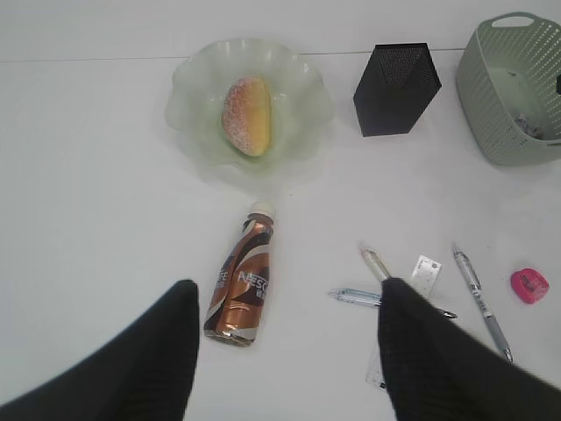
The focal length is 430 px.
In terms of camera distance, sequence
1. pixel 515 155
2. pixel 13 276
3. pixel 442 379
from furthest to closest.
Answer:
pixel 515 155 → pixel 13 276 → pixel 442 379

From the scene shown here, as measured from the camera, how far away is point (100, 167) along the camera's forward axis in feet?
1.854

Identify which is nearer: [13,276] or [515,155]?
[13,276]

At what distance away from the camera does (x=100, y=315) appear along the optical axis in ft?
1.613

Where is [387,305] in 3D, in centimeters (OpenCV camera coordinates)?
(2.7, 2.8, 10.9)

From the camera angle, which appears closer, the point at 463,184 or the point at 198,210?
the point at 198,210

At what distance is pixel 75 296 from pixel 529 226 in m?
0.588

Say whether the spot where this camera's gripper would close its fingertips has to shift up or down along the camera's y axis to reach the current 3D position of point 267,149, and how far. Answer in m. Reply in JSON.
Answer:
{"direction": "up", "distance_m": 0.095}

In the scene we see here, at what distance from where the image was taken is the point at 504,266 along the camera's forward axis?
0.567 meters

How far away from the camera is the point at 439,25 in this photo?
0.737 m

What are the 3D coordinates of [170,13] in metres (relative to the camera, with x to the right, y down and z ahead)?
(-0.175, -0.288, 0.685)

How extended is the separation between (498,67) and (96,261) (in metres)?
0.662

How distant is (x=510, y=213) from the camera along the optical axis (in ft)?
1.971

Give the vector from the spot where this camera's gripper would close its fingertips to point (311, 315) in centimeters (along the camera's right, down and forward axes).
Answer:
(3.4, 11.1, 39.4)

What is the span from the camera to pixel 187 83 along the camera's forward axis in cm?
57.9

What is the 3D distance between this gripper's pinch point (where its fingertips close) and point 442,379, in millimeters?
50

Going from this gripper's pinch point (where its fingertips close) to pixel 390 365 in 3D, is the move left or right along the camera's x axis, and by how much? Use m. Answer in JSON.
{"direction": "right", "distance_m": 0.025}

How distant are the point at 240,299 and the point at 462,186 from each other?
35.8cm

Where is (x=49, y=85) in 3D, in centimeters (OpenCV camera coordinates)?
(-32.4, -15.4, 60.9)

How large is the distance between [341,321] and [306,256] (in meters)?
0.088

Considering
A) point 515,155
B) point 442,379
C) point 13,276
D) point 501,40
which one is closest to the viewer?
point 442,379

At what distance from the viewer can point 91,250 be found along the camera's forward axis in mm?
520

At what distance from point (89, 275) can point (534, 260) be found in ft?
1.844

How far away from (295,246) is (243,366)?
15.3 centimetres

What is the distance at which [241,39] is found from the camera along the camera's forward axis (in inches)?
23.99

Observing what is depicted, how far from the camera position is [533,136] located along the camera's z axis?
64.9 centimetres

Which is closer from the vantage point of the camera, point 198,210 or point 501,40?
point 198,210
